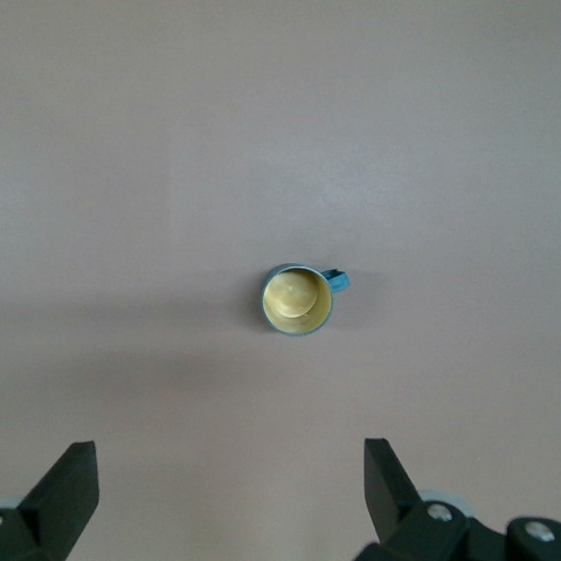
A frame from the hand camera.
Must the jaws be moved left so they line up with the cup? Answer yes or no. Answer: no
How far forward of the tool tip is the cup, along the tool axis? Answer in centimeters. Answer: about 43.5 centimeters
